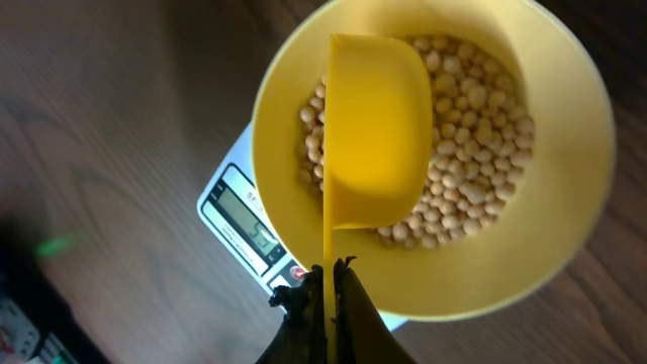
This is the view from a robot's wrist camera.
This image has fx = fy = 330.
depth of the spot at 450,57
That's 130 millimetres.
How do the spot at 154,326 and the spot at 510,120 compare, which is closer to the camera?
The spot at 510,120 is the nearer one.
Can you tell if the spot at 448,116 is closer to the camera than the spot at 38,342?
yes
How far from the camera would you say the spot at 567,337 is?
It's about 183 millimetres away.
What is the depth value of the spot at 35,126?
The spot at 35,126 sits about 312 millimetres away.
